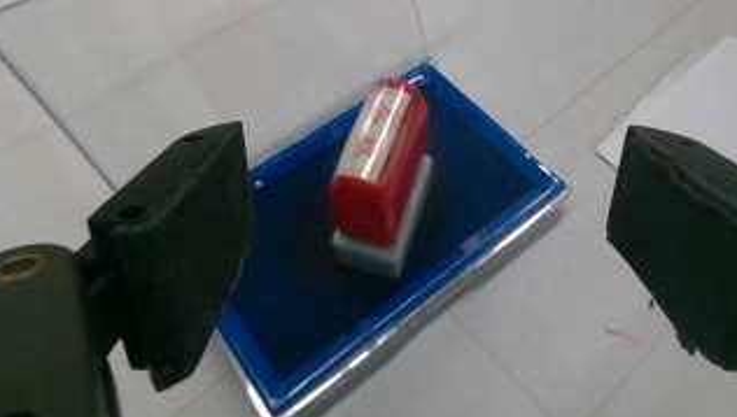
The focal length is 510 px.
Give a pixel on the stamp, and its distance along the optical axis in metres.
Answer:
[378, 173], 0.149 metres

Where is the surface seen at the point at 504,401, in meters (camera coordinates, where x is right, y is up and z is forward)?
(0.046, -0.066, 0.169)

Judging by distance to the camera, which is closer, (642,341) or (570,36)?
(642,341)

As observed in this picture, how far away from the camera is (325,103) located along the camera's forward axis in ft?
0.78

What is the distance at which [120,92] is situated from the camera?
7.57 inches

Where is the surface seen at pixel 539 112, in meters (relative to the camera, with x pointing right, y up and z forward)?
(0.078, 0.044, 0.226)

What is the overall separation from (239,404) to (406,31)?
0.18m

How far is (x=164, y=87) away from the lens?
207mm

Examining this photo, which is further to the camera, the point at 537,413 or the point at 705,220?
the point at 537,413

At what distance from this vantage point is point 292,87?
0.24 metres

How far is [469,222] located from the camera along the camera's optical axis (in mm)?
187

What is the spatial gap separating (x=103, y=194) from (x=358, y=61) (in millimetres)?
127

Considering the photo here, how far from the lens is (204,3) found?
19.7cm

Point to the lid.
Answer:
(220, 33)

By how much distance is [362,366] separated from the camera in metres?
0.18

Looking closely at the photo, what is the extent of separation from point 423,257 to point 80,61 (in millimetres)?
132

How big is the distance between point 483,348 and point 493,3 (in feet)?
0.59

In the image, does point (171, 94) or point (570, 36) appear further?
point (570, 36)

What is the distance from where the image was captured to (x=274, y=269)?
0.18m
